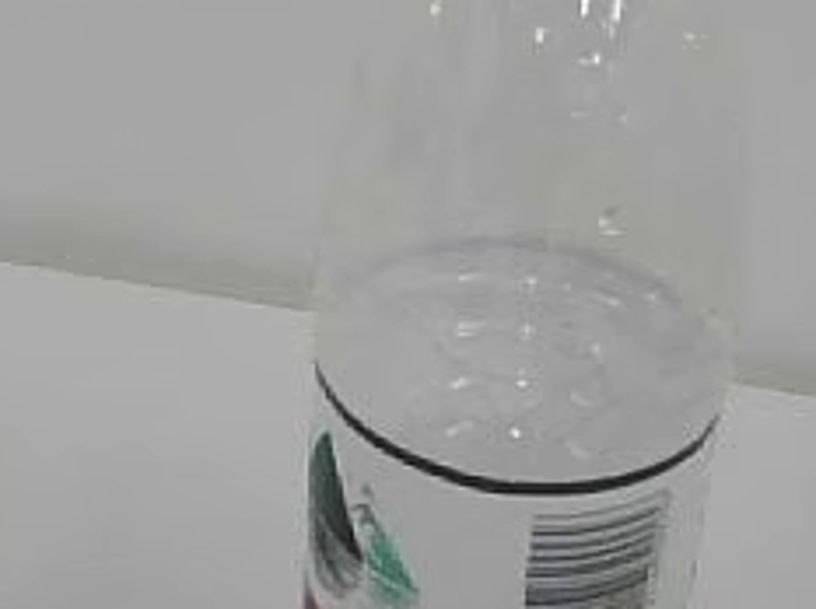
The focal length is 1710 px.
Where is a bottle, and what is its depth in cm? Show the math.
Location: (530, 218)
Endpoints: (317, 334), (730, 354)
Size in pixels = √((730 − 317)² + (354 − 334)²) = 413 px
True size ≈ 5.9 cm
Depth = focal length × true size ÷ size in pixels = 1710 × 5.9 ÷ 413 = 24.4 cm
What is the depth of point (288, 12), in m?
0.47
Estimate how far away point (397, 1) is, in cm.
46.3
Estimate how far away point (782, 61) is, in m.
0.45
